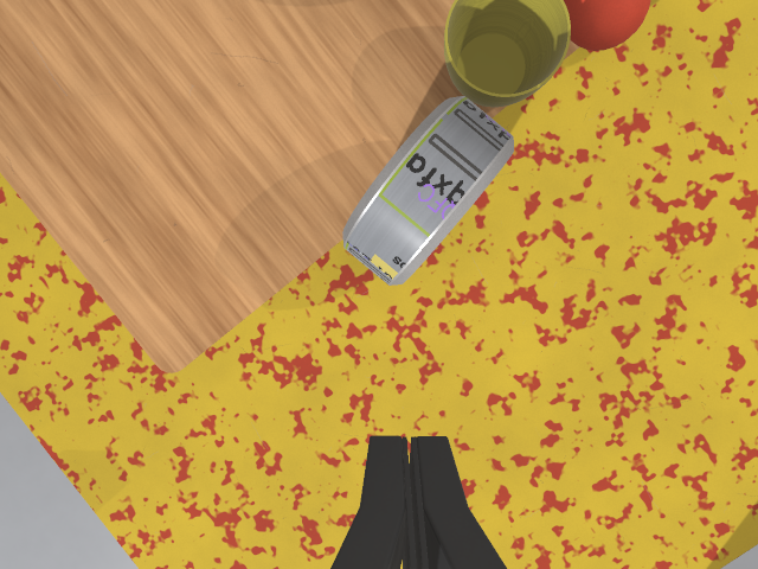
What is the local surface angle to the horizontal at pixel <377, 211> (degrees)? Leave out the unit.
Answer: 30
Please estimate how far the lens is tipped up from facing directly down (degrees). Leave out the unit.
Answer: 5
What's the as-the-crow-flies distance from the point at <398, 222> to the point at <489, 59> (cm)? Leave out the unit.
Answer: 12.6
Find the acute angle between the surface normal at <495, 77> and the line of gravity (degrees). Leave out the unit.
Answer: 0
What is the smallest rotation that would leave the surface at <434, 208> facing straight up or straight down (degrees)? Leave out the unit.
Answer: 10
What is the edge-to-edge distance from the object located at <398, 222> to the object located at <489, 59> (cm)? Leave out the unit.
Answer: 0.7
